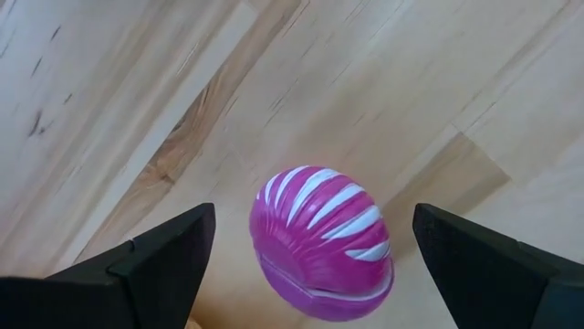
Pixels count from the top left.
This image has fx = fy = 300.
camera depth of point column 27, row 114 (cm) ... 13.5
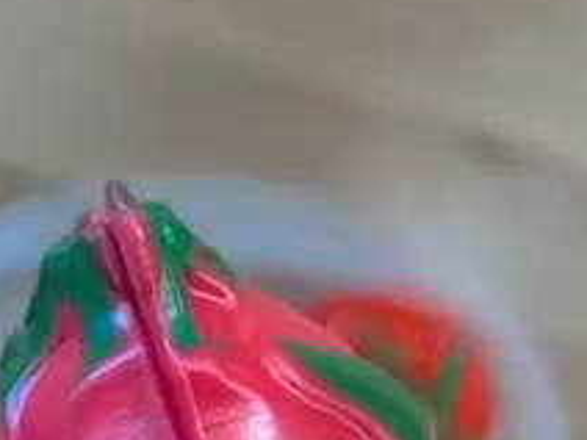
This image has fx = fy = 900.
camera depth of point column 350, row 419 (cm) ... 7.9
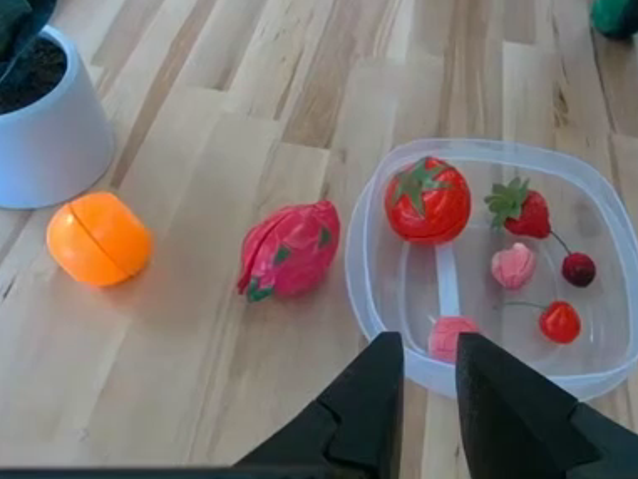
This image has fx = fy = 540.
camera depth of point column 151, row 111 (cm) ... 44.3
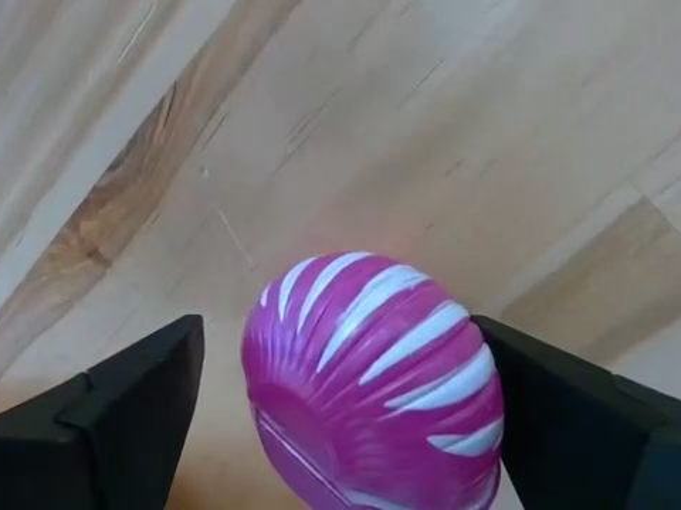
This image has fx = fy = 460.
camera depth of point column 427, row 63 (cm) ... 10.2
